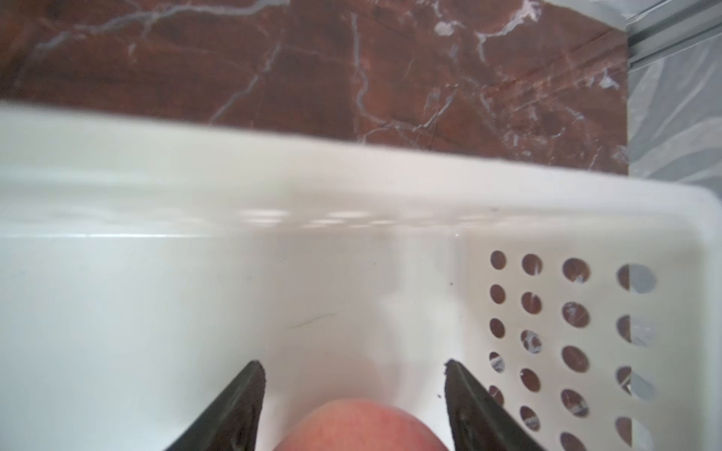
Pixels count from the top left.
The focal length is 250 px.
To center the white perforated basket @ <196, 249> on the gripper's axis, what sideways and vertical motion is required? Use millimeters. left by 57 and up by 40
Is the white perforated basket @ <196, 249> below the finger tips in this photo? no
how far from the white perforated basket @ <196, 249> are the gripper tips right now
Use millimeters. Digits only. 71
